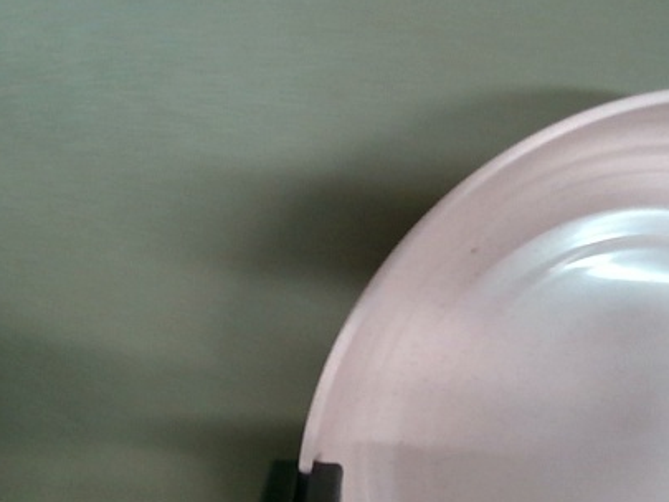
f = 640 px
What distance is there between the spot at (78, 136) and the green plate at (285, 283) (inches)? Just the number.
No green plate in this image.
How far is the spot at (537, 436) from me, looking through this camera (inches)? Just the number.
7.4
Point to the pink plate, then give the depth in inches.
(603, 407), 7.3 inches
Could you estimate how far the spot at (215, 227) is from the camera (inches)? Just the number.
7.2
